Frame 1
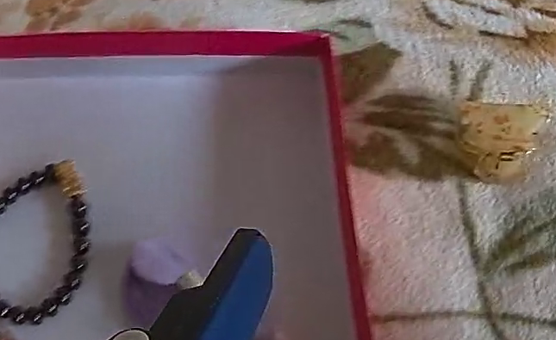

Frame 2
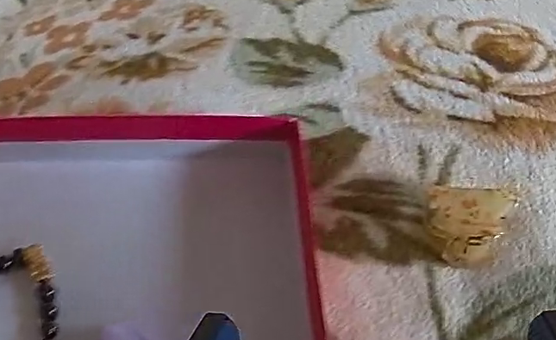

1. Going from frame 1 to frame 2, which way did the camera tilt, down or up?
up
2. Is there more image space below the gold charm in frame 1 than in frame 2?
yes
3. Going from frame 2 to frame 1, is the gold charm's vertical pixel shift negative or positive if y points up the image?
positive
